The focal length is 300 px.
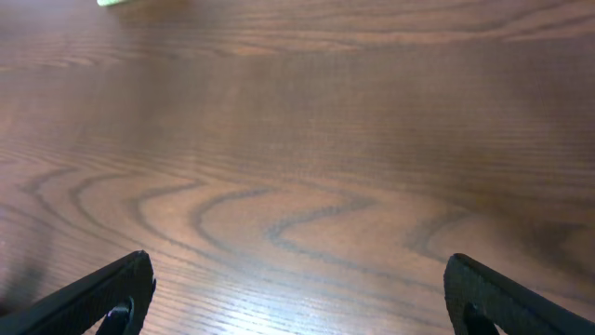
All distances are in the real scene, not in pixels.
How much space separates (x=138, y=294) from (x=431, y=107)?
0.296 meters

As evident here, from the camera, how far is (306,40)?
37.6 cm

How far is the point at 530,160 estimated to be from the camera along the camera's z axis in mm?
258

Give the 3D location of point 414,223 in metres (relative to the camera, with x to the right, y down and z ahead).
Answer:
(0.108, 0.052, 0.271)

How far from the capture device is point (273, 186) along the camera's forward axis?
0.325 m

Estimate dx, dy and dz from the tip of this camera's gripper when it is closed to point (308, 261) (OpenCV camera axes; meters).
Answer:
(0.013, 0.057, 0.194)

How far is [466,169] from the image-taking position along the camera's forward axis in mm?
272

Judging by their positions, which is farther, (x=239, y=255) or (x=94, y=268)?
(x=94, y=268)

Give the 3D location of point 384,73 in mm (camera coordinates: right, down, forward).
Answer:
(98, -102, 329)

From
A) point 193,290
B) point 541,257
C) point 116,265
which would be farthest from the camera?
point 193,290

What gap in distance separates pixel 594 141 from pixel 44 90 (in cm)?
74.1

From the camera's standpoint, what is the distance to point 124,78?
18.15 inches

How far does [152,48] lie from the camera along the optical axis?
46.3 cm

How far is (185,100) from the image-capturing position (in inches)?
16.00

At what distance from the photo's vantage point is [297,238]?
0.982 ft

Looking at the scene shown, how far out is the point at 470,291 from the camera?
0.254 ft

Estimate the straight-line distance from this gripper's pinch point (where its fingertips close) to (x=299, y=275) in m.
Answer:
0.204

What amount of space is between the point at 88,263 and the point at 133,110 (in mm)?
212

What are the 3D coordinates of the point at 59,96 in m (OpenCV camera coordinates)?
(-0.393, -0.116, 0.497)

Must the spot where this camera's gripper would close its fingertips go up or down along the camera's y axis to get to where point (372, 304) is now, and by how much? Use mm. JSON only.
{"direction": "down", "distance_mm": 85}

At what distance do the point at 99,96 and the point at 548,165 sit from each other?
1.875 feet

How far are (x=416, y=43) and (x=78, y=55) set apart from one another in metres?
0.548

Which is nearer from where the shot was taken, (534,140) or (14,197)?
(534,140)

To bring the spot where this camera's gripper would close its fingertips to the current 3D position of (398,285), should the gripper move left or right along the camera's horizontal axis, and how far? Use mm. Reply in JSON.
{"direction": "right", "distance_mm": 90}

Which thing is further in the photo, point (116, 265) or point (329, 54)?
point (329, 54)

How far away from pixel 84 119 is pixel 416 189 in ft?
1.578

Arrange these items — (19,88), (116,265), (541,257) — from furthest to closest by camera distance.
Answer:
(19,88), (541,257), (116,265)
